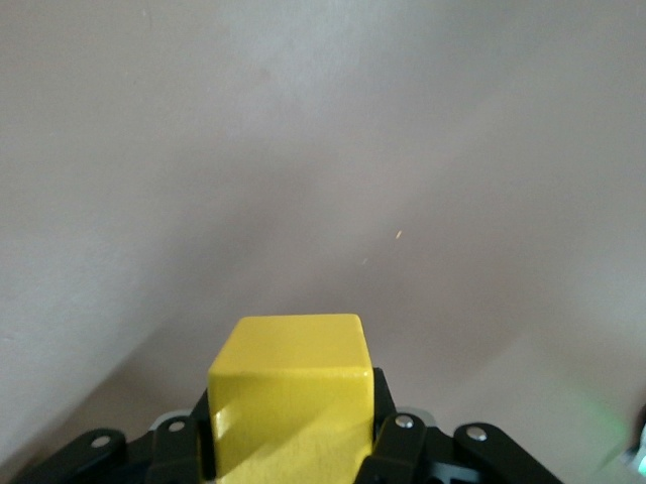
How far off is pixel <234, 183> from whoever took this picture? Report lengths in cm.
36.4
Do you see a yellow block anywhere? Reply YES or NO.
YES
